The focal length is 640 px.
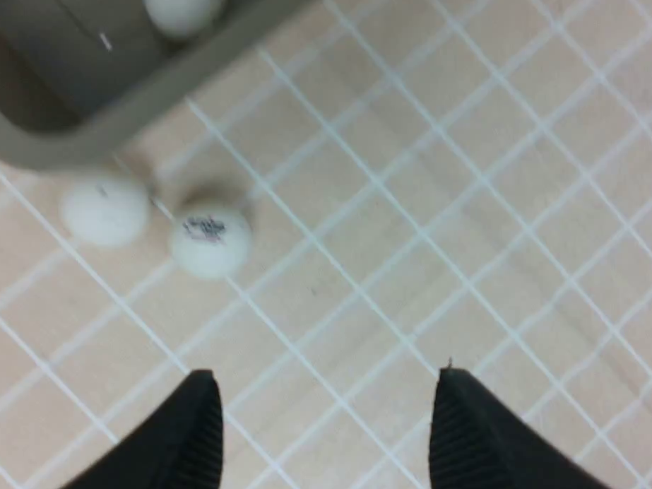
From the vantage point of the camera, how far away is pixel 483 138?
35.4 centimetres

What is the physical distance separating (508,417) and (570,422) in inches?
11.39

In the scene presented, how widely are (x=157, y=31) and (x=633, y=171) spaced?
272 mm

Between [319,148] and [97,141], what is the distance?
0.133 meters

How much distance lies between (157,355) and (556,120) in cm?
25.2

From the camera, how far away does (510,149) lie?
14.05 inches

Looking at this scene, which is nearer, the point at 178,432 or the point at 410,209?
the point at 178,432

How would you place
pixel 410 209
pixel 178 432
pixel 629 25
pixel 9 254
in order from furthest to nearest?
pixel 629 25 > pixel 410 209 > pixel 9 254 > pixel 178 432

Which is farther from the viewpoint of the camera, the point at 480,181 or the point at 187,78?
the point at 480,181

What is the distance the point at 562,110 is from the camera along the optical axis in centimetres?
36.3

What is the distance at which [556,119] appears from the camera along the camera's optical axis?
0.362m

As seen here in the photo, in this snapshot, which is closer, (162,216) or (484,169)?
(162,216)

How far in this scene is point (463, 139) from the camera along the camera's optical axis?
1.157 ft

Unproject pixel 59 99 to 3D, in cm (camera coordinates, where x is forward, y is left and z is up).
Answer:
(31.8, 13.3, 7.2)

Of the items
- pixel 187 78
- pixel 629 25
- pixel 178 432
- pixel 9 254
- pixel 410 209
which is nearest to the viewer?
pixel 178 432

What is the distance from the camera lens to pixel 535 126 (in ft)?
1.181

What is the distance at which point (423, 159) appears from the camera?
348 mm

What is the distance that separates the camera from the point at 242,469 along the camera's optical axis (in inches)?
12.70

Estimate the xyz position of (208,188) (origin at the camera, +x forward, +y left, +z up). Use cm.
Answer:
(32.8, 6.1, 2.9)

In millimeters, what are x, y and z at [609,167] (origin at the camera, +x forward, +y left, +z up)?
(366, -161, 44)

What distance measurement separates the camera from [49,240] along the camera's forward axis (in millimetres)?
313

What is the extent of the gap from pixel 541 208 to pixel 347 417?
157 millimetres
